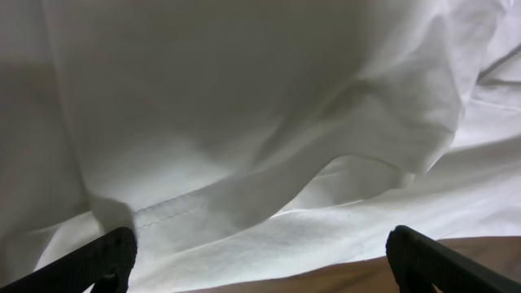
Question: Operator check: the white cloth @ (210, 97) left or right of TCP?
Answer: left

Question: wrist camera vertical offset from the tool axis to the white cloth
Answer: up 0.046 meters

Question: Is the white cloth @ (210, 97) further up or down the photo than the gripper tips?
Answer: up

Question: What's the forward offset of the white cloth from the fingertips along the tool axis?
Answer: 0.026 meters

